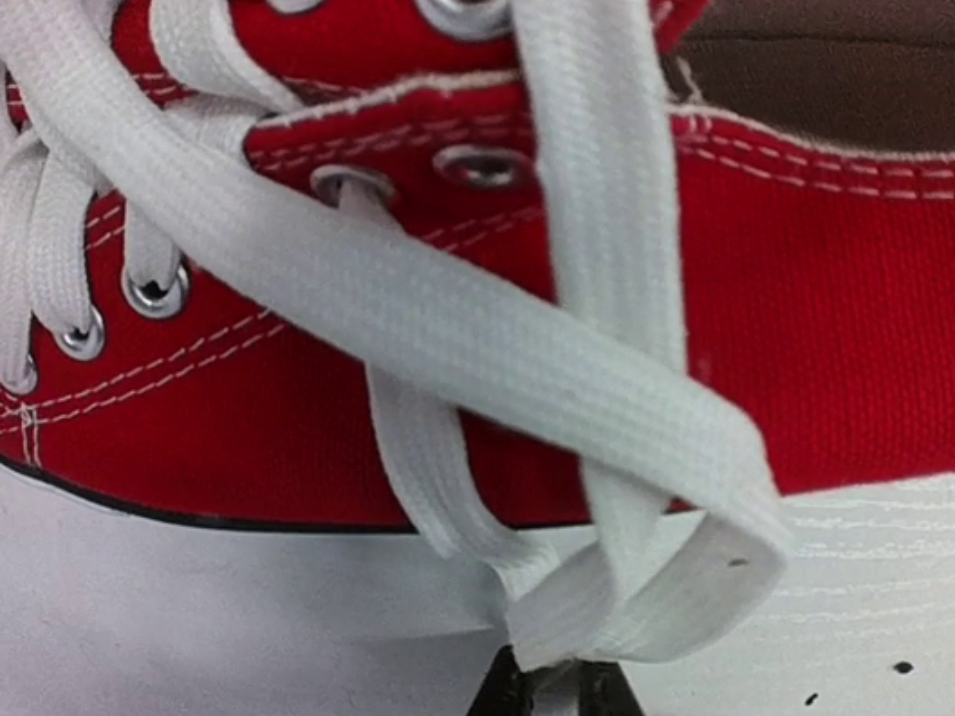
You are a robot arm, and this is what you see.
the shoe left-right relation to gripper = left
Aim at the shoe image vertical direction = up
